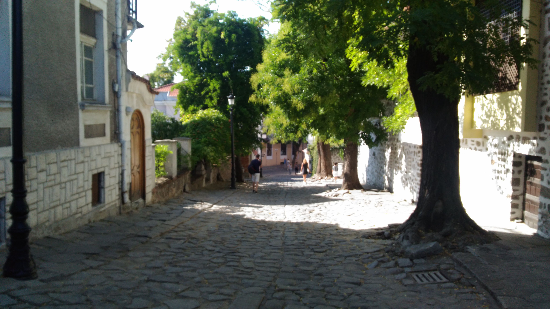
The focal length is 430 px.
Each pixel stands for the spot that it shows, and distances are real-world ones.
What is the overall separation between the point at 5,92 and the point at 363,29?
5.28m

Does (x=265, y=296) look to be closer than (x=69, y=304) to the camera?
No

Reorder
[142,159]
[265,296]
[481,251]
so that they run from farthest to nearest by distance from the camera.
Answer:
1. [142,159]
2. [481,251]
3. [265,296]

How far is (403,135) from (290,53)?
6.60 meters

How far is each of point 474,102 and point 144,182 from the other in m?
8.36

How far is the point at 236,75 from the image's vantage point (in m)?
21.7

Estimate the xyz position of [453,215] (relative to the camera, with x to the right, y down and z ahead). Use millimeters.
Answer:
(2979, 1017, 7121)

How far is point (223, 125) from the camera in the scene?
19.4 m

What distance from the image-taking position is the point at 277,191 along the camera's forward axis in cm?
2036

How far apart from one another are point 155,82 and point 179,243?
49.7 meters

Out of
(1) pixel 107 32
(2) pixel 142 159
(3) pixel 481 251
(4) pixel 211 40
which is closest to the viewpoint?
(3) pixel 481 251

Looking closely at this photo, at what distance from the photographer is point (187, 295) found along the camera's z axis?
16.7ft

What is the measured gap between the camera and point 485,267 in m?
5.58

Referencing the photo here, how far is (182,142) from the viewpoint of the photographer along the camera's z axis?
1617 centimetres

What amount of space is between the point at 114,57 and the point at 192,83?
1296 cm

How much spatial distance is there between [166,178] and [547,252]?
34.1 ft

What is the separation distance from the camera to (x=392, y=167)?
17.1 metres

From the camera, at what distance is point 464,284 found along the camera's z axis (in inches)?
210

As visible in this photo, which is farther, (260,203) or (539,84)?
(260,203)

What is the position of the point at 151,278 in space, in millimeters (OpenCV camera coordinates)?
(-1627, 1640, 5621)

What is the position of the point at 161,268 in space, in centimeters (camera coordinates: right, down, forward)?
(-164, 165, 615)

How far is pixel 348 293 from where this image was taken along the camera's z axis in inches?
211

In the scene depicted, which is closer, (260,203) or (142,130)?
(142,130)
